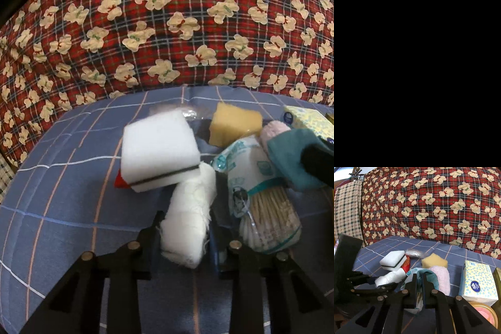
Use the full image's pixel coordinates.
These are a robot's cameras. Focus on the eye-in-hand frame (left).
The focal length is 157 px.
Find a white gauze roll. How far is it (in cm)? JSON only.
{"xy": [189, 218], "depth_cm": 9.5}
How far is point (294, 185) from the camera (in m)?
0.087
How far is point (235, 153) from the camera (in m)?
0.124
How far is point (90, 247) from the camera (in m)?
0.113
